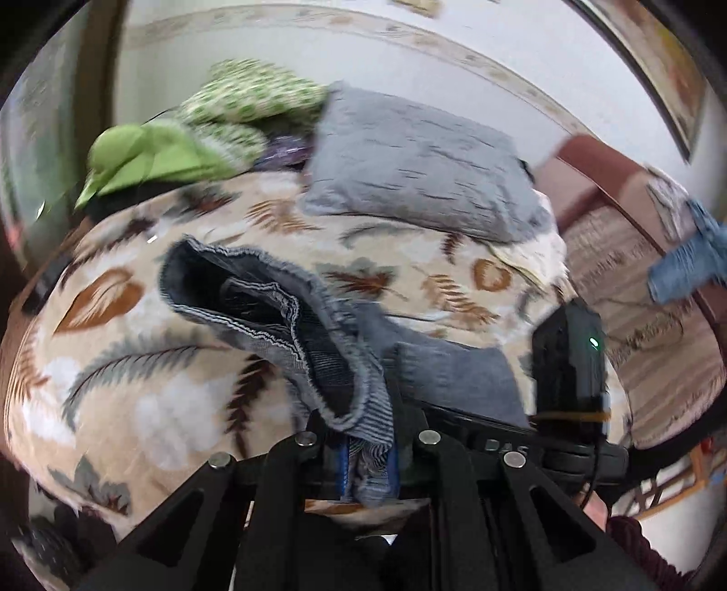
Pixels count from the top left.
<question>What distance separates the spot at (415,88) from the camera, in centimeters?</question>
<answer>~72.9cm.</answer>
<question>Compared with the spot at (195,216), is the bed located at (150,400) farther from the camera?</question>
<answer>No.</answer>
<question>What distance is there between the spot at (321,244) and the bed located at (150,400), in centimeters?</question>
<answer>~37.1cm.</answer>
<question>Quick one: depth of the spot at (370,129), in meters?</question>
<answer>~0.560m.</answer>
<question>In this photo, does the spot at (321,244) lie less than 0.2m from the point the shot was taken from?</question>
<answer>No.</answer>
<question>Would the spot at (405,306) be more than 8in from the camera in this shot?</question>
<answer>Yes.</answer>
